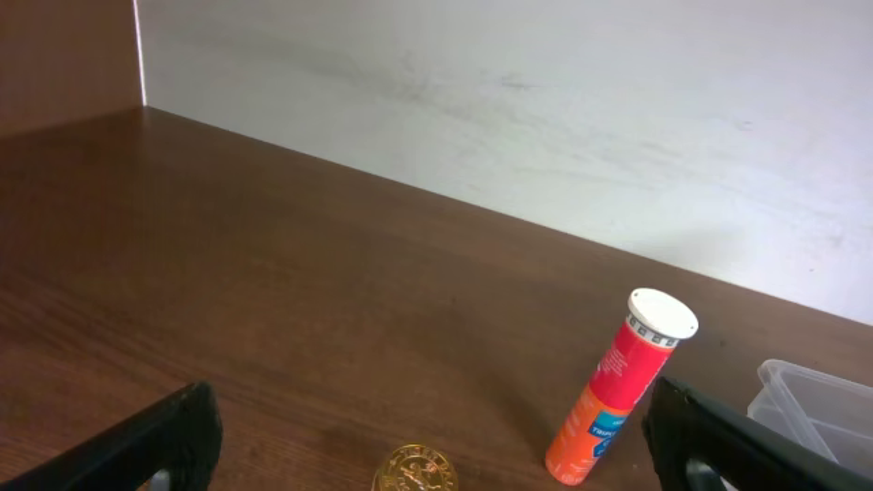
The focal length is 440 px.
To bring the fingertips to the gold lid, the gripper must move twelve millimetres left, one hundred sixty-one millimetres down and one hundred five millimetres forward.
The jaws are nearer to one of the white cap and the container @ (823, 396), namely the white cap.
